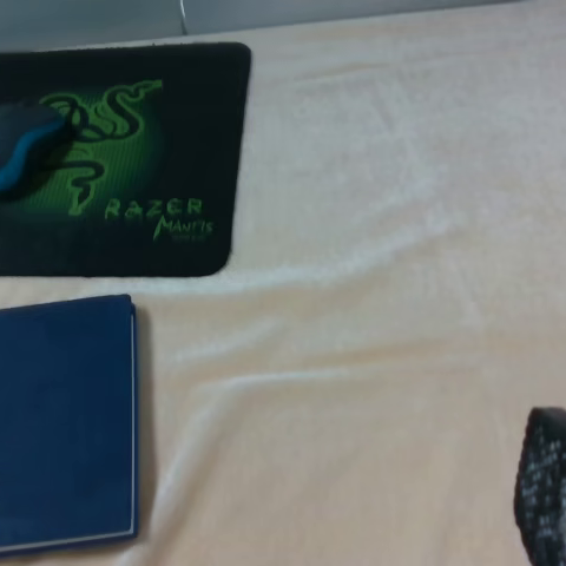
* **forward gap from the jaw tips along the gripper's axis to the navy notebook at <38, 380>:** 0.277m
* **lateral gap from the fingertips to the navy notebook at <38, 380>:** left 0.111m
